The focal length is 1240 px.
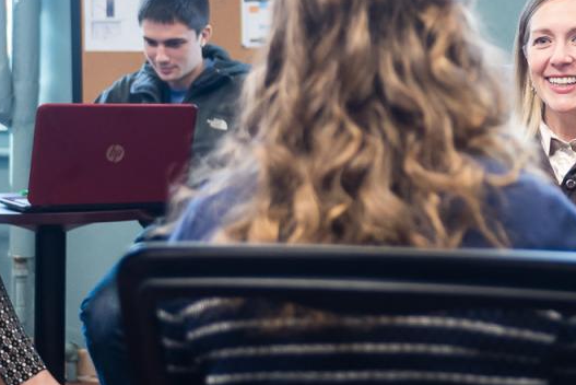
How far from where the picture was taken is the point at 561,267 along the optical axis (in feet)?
2.89

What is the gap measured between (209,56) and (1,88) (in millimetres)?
1116

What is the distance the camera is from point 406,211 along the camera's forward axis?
1.05 meters

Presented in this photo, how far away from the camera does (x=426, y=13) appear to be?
1.10m

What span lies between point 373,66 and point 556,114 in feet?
4.48

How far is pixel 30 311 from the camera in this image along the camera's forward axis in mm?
4591

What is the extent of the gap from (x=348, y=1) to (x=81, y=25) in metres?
3.47

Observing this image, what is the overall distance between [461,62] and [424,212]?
0.15 meters

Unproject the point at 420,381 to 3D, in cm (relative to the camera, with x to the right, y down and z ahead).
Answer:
(10, 15, 99)

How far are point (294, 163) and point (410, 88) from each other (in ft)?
0.40

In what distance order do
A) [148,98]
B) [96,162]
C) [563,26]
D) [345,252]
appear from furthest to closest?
1. [148,98]
2. [96,162]
3. [563,26]
4. [345,252]

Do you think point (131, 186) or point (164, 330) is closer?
point (164, 330)

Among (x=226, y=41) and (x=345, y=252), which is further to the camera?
(x=226, y=41)

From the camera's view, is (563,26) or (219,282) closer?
(219,282)

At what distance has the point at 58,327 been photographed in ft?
10.2

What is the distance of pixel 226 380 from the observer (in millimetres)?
1050

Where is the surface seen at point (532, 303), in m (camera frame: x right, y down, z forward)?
(0.18, 0.08, 0.89)

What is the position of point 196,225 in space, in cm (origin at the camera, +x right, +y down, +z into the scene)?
(-9, 3, 119)

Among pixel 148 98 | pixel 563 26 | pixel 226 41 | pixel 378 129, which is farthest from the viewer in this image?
pixel 226 41

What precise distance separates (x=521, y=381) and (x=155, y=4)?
2.55 meters

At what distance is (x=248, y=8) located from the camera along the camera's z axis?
166 inches

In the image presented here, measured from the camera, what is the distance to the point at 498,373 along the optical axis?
993 millimetres

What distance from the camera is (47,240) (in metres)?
3.07
